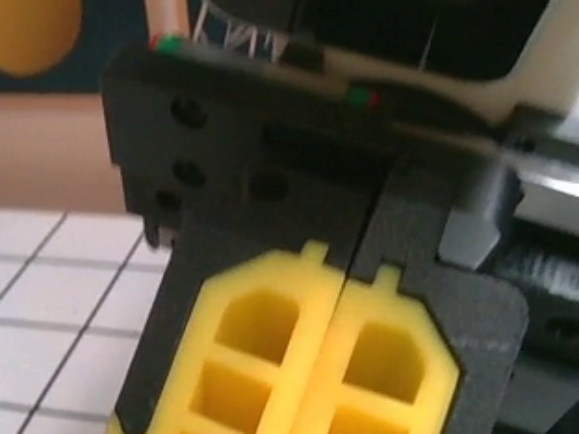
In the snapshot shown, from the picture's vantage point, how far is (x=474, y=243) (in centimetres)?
11.2

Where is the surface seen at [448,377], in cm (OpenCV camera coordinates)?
(2.2, 2.3, 10.5)

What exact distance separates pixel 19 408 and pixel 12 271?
20.4 centimetres

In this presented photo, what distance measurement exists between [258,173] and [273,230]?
0.012m

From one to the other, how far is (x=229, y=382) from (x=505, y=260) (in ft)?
0.194

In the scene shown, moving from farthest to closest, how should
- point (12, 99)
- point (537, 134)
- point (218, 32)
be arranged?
point (12, 99) → point (218, 32) → point (537, 134)

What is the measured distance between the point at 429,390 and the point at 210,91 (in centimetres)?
5.9

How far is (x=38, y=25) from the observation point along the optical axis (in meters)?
0.774

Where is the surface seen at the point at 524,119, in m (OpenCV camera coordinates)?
(0.039, -0.016, 0.130)

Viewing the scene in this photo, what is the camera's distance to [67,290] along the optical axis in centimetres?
66.9

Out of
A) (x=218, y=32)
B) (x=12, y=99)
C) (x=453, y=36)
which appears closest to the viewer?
(x=453, y=36)

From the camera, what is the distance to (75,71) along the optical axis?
79.3 centimetres

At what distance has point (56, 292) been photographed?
0.667 meters

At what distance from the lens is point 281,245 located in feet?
0.369

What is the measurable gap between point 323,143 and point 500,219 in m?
0.030

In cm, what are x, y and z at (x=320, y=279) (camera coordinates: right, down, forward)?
(0.4, 0.9, 11.0)

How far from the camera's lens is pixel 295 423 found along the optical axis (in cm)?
10.3

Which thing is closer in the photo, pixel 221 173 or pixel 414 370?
pixel 414 370

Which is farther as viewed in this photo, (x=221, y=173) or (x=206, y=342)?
(x=221, y=173)

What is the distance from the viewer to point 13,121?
0.832 metres

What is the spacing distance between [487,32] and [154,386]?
65 mm

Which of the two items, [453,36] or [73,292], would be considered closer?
[453,36]

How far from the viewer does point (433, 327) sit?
10.8 cm
